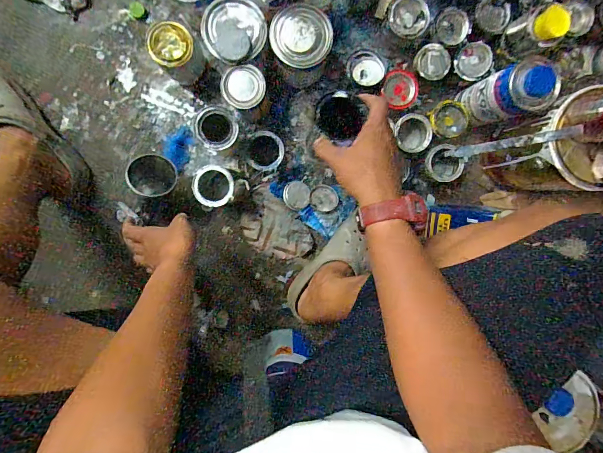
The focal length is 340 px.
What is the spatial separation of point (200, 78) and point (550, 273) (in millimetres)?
683

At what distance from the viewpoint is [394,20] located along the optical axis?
1.999 feet

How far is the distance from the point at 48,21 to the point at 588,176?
1011mm

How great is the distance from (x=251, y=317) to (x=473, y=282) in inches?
19.66

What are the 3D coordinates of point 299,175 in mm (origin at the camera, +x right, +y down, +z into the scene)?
(-3, -110, 734)

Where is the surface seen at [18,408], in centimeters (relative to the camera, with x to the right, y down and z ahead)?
(-31.5, 20.2, 39.7)

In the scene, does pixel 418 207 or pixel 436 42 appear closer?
pixel 418 207

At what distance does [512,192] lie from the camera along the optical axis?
71.3 centimetres

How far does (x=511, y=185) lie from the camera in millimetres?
708

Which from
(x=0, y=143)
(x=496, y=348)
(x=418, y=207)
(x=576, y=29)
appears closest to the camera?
(x=496, y=348)

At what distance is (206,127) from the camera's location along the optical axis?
666 mm

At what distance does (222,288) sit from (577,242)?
606mm

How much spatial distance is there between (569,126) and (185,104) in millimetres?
693

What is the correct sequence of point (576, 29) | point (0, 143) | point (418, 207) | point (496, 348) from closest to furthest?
point (496, 348)
point (418, 207)
point (0, 143)
point (576, 29)

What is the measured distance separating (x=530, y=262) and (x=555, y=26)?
0.494 metres

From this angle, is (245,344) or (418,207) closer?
(418,207)

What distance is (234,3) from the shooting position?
0.562m

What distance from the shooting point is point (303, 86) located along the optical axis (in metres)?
0.697

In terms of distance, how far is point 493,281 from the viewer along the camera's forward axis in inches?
13.13

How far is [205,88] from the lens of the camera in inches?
27.97

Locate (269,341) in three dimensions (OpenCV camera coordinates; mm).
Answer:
(-68, 241, 734)

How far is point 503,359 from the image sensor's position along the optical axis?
30.6 centimetres

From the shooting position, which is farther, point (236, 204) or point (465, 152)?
point (236, 204)
